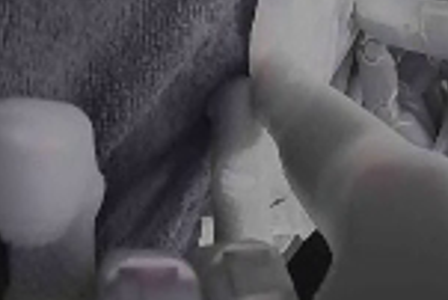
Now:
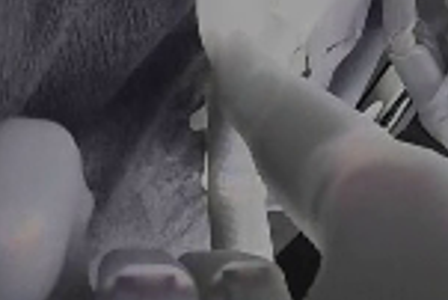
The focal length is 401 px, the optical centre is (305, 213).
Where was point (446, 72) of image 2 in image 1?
[436, 137]
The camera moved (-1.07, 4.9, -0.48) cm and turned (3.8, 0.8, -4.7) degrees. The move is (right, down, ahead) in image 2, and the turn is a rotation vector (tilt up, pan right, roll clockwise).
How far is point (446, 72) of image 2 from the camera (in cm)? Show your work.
In image 1: (436, 137)
Lens distortion: too large to triangulate
Depth by eye ≈ 22.1 cm
